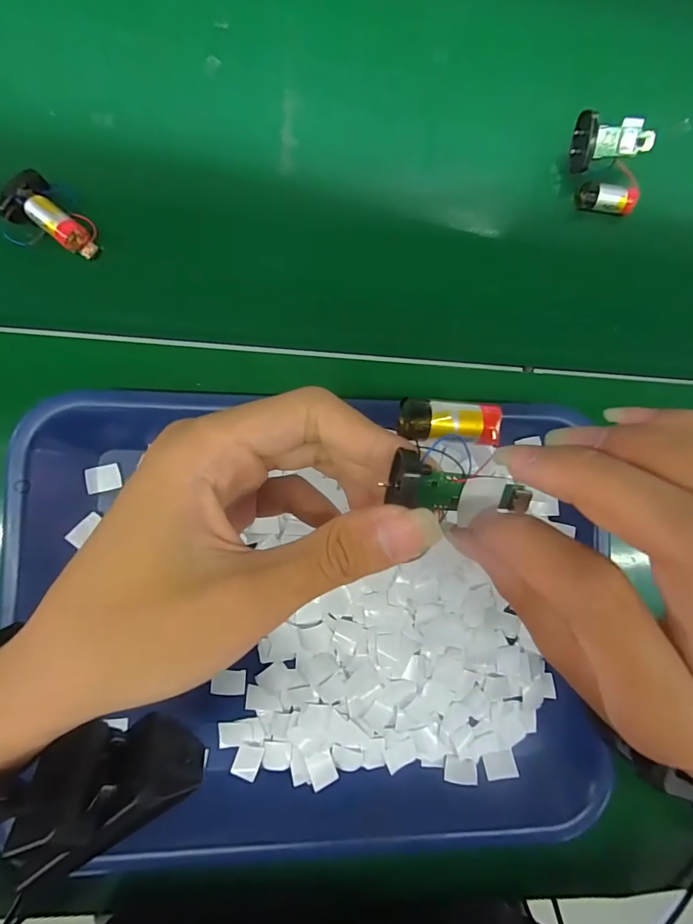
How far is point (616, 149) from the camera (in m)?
0.276
